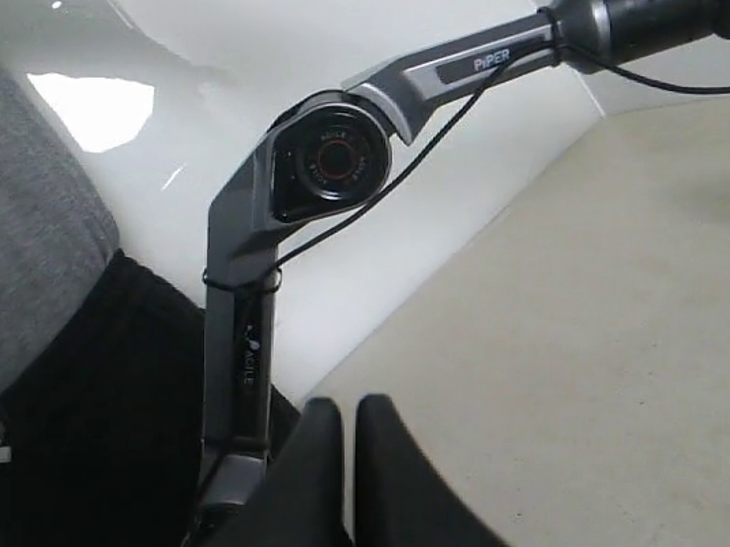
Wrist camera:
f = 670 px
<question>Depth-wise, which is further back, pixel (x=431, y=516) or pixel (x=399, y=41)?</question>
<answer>Pixel (x=399, y=41)</answer>
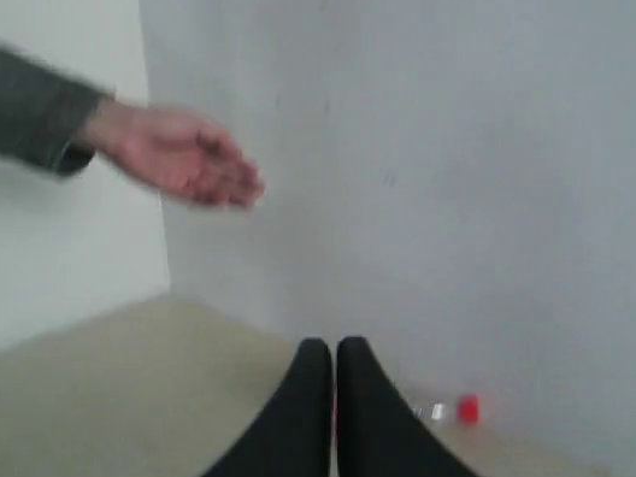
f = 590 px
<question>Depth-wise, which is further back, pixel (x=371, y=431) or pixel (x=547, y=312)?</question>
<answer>Pixel (x=547, y=312)</answer>
